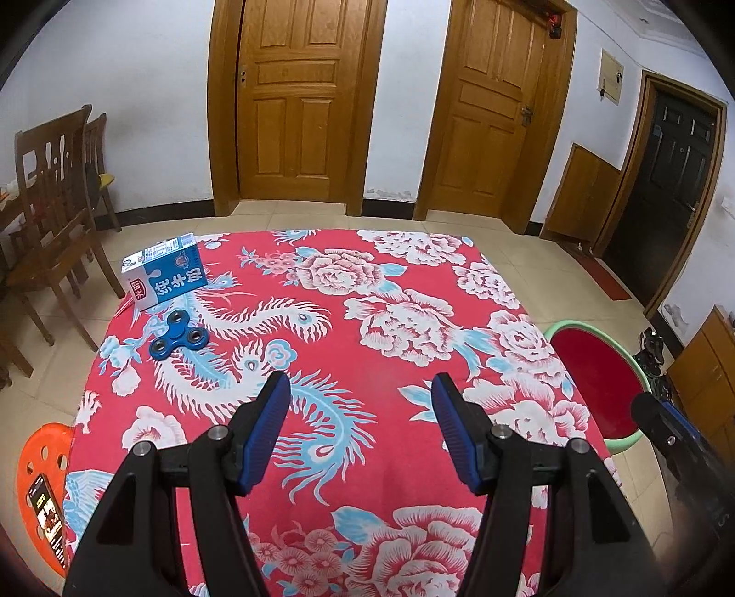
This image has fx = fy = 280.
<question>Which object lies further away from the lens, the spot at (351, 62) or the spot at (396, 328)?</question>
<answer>Of the spot at (351, 62) and the spot at (396, 328), the more distant from the viewpoint is the spot at (351, 62).</answer>
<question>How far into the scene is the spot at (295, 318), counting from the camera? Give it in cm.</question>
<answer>The spot at (295, 318) has a depth from the camera of 30.7 cm.</answer>
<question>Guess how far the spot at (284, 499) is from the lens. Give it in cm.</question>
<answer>The camera is separated from the spot at (284, 499) by 16.7 cm.</answer>
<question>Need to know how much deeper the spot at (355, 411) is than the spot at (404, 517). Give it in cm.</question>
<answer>The range offset of the spot at (355, 411) beyond the spot at (404, 517) is 6.7 cm.</answer>
